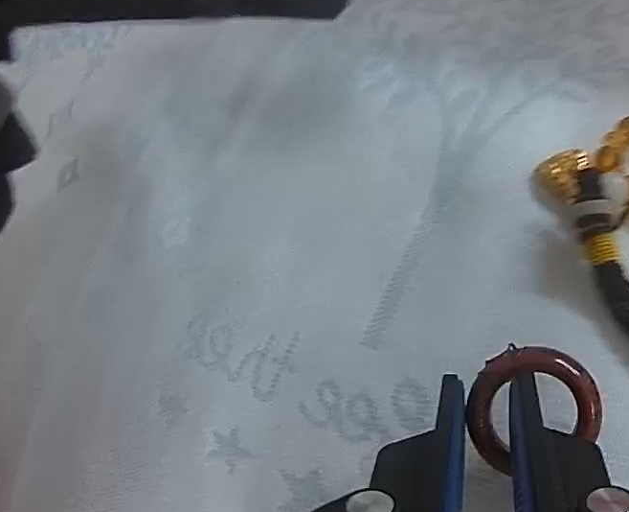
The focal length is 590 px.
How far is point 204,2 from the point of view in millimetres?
108

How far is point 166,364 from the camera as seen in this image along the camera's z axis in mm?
193

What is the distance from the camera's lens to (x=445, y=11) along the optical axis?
0.217 m

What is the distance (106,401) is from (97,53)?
0.240 m

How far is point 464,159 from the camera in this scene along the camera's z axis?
17.8 cm

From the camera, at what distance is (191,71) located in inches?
10.89

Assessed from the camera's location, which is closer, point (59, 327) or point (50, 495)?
point (50, 495)

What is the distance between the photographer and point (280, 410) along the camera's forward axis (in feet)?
0.539

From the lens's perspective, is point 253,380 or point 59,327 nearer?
point 253,380

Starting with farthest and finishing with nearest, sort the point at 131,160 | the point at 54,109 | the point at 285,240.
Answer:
the point at 54,109 → the point at 131,160 → the point at 285,240

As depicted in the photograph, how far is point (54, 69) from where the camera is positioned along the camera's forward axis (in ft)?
1.204

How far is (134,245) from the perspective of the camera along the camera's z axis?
23.0 cm

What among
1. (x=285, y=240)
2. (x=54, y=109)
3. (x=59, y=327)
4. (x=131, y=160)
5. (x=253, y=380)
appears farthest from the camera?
(x=54, y=109)

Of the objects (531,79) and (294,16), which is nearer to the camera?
(294,16)

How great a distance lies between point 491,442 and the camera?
116 millimetres

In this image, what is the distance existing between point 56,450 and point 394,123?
6.87 inches

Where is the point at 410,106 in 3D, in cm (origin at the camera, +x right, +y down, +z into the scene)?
(3.2, -5.2, 19.9)

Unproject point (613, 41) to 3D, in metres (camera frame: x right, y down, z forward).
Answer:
(0.100, -0.076, 0.175)

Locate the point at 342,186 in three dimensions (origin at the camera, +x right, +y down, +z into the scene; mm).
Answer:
(9, -23, 195)

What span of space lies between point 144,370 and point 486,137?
0.139 meters

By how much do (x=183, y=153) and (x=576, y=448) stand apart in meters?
0.200

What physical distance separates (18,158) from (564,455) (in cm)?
17.1
